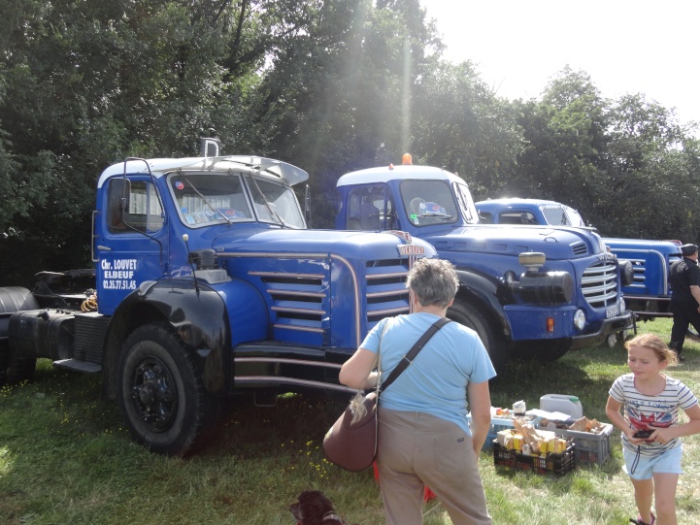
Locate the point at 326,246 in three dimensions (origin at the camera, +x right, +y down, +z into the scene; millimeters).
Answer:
(-167, -111, 4521)

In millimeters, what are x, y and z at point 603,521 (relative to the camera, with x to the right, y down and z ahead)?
(1518, 1554, 3824)

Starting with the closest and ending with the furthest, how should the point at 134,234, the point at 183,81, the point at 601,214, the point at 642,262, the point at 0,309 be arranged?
the point at 134,234 < the point at 0,309 < the point at 642,262 < the point at 183,81 < the point at 601,214

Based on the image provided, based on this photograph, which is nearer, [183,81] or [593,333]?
[593,333]

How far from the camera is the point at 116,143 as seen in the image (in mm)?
11729

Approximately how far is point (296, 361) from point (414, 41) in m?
19.3

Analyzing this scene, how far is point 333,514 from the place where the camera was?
326 centimetres

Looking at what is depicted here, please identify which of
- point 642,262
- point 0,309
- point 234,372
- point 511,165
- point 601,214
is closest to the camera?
point 234,372

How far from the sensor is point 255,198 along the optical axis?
5.60 meters

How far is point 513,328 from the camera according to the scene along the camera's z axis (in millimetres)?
6323

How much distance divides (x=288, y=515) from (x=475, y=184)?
65.6 feet

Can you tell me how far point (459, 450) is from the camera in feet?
8.27

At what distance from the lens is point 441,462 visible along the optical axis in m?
2.49

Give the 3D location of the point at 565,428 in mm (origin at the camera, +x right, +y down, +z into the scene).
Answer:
(1683, 1297, 4978)

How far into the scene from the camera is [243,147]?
15.1 metres

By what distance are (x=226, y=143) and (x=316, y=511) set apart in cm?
1242

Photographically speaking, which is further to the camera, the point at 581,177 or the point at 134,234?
the point at 581,177

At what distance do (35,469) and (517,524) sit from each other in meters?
3.43

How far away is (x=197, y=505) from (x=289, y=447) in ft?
3.65

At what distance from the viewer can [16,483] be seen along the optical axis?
4374 mm

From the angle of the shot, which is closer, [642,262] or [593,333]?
[593,333]

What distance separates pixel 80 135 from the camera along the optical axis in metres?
11.9

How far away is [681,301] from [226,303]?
22.5 ft
